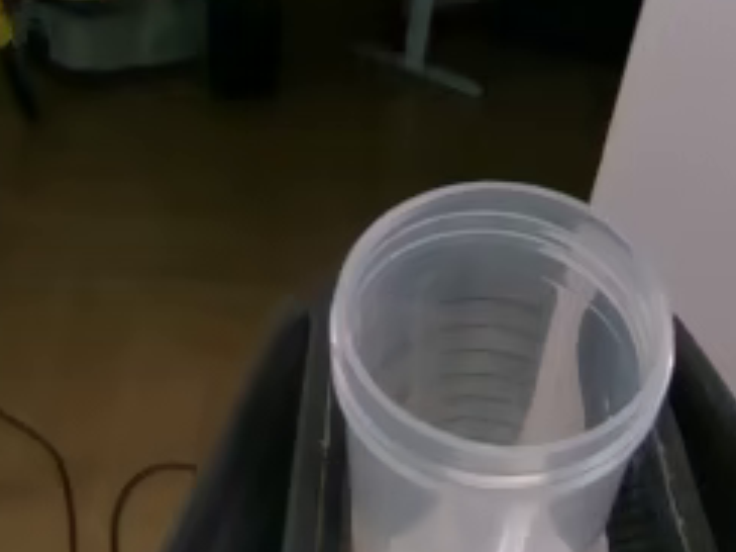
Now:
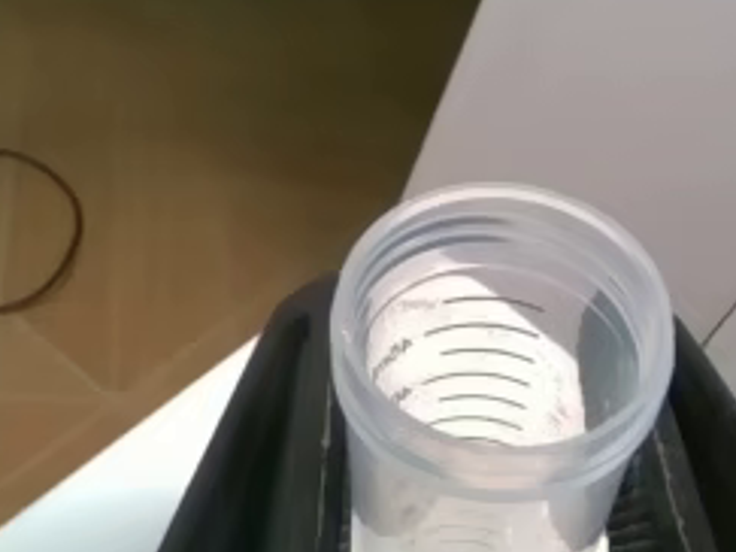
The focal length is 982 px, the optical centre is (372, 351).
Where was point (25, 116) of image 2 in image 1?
[199, 431]
